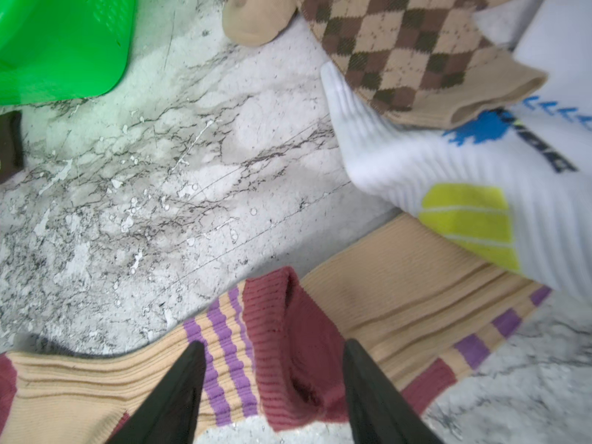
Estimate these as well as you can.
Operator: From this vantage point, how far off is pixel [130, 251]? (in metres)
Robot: 0.200
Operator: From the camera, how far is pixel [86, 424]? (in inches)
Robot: 7.4
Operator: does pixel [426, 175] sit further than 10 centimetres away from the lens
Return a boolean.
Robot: True
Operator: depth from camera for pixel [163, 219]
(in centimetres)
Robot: 19.8
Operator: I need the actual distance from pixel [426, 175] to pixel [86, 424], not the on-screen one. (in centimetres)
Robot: 29.5
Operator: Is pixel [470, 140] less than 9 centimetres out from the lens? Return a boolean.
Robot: False
